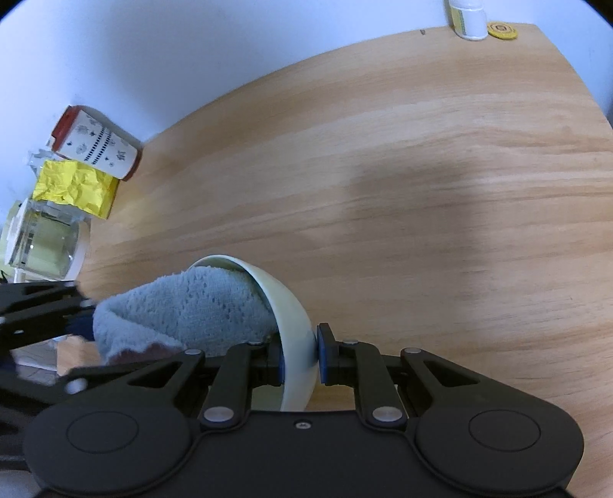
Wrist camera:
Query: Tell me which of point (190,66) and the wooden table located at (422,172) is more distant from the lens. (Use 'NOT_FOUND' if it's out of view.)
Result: point (190,66)
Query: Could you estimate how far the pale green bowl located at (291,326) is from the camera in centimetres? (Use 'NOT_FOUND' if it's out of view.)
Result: 11.4
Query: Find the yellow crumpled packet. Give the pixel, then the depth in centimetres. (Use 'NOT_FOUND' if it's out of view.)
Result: (75,188), 38.7 cm
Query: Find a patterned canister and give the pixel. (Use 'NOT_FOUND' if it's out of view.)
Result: (96,148)
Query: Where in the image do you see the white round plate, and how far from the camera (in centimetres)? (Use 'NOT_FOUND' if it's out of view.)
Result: NOT_FOUND
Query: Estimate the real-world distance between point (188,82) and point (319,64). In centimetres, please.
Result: 19.3
